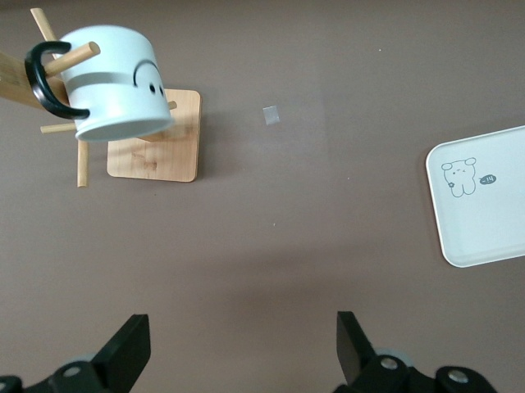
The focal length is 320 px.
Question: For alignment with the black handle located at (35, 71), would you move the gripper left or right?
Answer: left

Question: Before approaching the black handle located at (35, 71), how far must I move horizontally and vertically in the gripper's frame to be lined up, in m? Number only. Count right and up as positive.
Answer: -0.154, 0.148

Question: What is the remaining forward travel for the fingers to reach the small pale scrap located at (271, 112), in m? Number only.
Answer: 0.407

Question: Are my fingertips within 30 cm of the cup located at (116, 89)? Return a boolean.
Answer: true

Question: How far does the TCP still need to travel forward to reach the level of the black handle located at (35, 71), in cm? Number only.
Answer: 7.4

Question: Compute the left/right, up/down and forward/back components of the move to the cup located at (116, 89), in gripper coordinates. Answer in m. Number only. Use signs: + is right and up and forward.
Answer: -0.115, 0.146, 0.115

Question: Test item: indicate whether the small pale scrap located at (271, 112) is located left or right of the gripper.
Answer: right

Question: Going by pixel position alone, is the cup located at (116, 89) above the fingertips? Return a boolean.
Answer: true

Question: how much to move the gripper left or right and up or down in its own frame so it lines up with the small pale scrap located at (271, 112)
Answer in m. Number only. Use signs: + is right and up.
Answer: 0.020, 0.180

